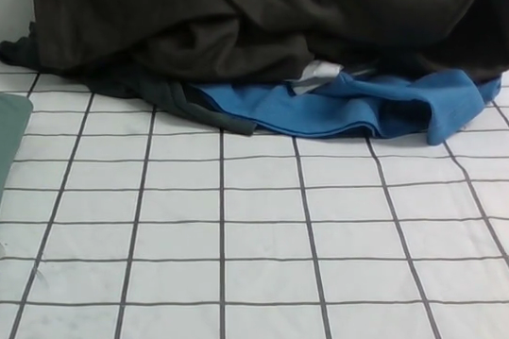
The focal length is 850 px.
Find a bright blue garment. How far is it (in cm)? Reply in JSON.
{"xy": [393, 107], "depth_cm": 55.5}
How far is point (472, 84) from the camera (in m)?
0.561
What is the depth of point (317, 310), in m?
0.404
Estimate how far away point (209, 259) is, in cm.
44.2
